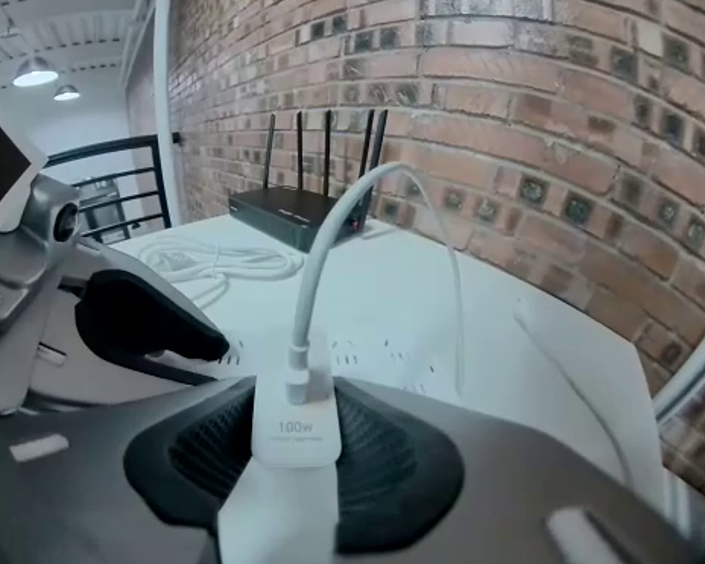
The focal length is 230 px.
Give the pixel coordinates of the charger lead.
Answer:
[316,251]

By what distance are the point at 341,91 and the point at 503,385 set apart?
1.968 ft

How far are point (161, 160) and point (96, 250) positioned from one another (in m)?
1.523

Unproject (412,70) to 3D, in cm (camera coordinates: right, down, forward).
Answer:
(13.3, -38.8, 34.0)

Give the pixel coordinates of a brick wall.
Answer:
(547, 67)

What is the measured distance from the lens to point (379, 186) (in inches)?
19.22

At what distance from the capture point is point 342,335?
219mm

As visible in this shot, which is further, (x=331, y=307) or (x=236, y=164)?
(x=236, y=164)

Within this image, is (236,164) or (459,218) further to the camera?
(236,164)

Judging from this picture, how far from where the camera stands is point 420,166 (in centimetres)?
42.0

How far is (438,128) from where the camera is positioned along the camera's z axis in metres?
0.369

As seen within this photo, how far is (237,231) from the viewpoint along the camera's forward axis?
1.211ft

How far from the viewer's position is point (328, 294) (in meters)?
0.270

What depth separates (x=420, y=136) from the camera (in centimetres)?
39.4

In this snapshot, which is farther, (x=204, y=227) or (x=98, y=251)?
(x=204, y=227)

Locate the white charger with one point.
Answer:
(297,440)

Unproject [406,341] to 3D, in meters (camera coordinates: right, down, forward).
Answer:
(0.054, 0.058, 0.228)

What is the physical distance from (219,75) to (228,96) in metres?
0.139

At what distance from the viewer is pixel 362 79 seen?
397 millimetres

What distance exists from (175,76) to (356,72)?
4.951 ft
